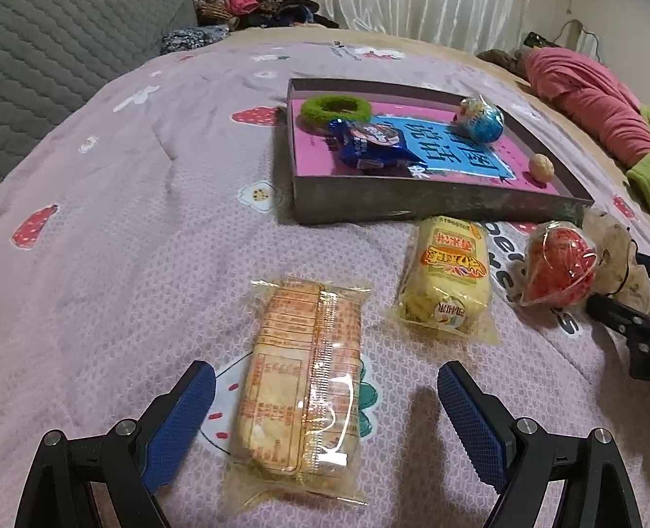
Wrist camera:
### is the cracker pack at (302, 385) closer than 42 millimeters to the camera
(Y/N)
N

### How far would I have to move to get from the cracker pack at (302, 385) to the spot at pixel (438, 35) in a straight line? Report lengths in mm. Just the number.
2931

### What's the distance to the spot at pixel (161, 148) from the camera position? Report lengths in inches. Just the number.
10

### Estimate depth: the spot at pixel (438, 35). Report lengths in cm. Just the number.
191

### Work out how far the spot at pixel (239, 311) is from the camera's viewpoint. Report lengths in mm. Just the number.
139

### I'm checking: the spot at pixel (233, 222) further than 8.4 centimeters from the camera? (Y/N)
Y

